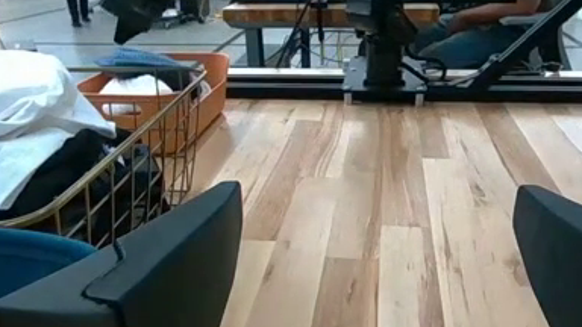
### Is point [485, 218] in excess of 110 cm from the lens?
nope

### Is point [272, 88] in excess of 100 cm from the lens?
nope

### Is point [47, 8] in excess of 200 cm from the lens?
yep

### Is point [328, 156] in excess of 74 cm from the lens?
nope

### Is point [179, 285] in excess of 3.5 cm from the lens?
yep

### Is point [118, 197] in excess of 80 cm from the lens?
nope

